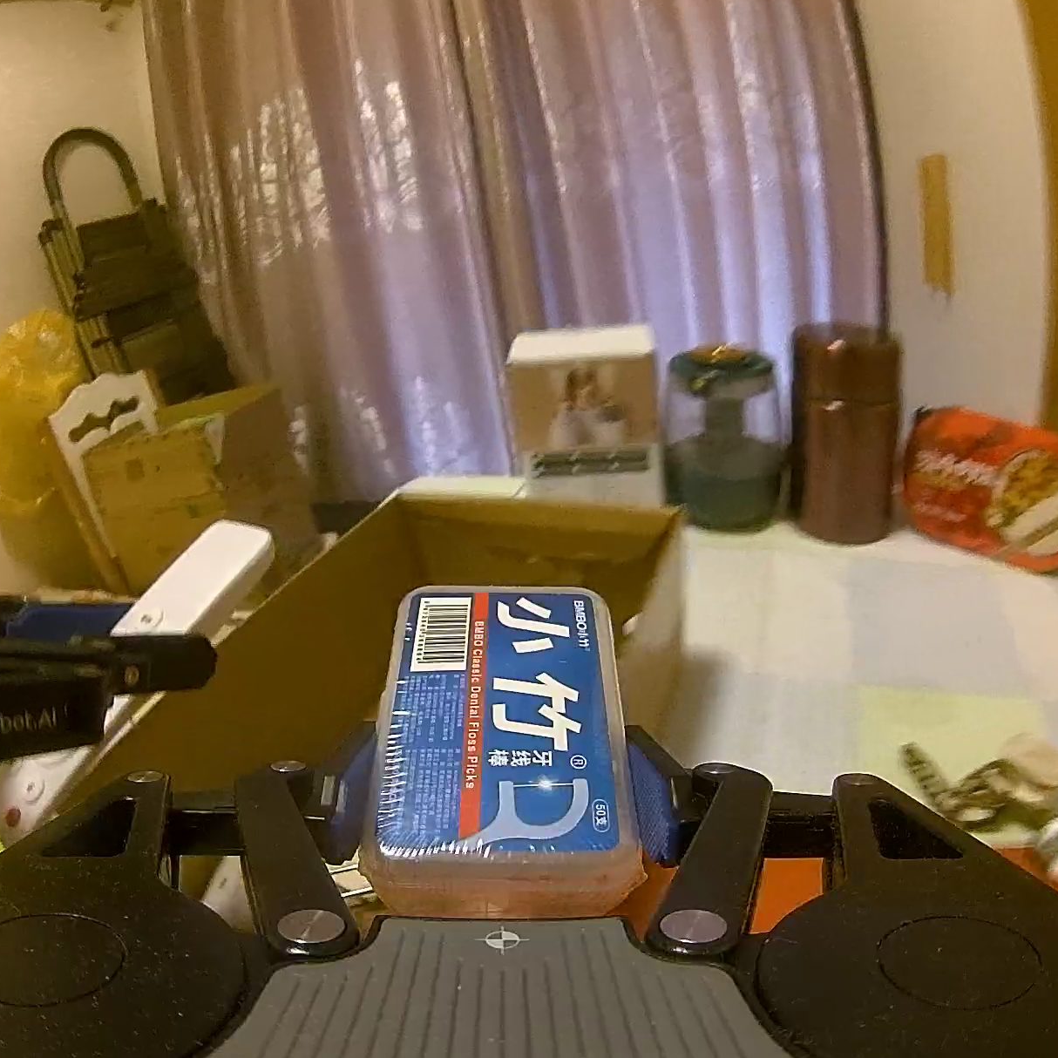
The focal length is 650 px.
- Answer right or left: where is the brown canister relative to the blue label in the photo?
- Right
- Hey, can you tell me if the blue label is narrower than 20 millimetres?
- No
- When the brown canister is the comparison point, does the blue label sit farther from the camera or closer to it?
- Closer
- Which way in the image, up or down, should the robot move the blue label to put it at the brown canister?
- Up
